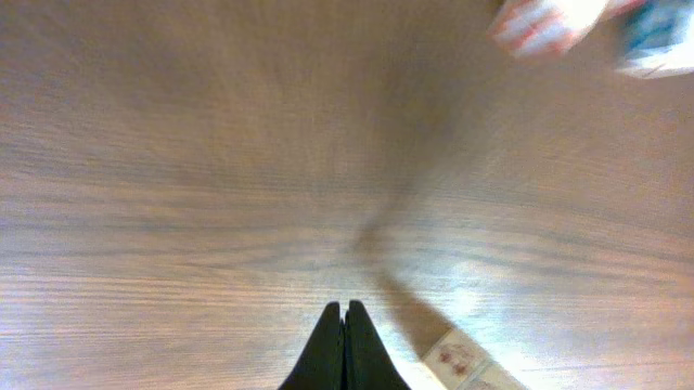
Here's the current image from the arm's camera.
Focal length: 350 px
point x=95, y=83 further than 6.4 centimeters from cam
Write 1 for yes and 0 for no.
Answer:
1
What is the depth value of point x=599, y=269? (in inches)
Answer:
9.5 inches
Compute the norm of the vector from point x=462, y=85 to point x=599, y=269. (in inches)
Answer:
6.6 inches
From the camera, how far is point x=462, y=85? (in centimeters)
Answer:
18.0 centimeters
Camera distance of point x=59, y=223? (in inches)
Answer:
5.2 inches
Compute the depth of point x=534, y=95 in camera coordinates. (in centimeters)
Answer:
19.7 centimeters
